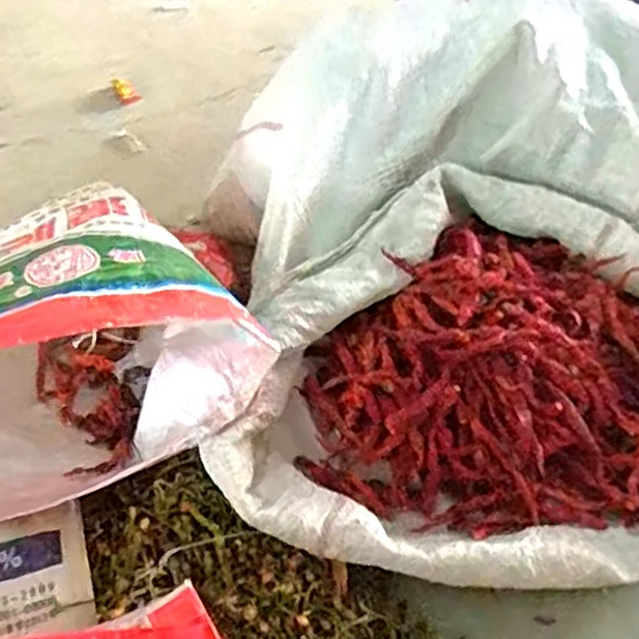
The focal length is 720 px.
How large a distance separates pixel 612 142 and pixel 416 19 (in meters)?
0.274

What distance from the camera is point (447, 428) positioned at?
69.8 cm

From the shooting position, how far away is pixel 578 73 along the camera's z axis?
2.839ft

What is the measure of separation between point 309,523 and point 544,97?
548 mm

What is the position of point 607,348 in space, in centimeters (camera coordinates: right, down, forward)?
(28.9, 3.2, 74.1)

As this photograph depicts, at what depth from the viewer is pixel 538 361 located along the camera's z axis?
70.0 cm

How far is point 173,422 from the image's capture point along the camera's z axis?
2.389ft

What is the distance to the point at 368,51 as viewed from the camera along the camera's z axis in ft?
2.874

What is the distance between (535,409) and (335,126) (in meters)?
0.380

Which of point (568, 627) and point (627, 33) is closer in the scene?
point (568, 627)

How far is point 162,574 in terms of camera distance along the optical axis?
2.036 feet

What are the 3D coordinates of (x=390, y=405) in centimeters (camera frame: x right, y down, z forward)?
(7.0, 8.7, 71.2)

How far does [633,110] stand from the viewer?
84.6cm

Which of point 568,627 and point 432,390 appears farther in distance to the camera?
point 432,390

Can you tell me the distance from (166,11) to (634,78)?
1.643 meters

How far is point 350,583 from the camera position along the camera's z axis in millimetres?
642

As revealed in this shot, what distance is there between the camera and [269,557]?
64.2cm

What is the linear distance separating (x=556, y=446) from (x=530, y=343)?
0.103m

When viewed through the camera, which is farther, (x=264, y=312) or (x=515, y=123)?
(x=515, y=123)

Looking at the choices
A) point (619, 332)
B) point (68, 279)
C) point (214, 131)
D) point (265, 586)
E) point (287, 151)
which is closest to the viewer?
point (265, 586)

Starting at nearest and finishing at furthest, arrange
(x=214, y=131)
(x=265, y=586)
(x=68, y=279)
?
(x=265, y=586), (x=68, y=279), (x=214, y=131)

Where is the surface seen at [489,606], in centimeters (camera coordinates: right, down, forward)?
(15.5, 26.2, 63.6)

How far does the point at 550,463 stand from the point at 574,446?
2.9 centimetres
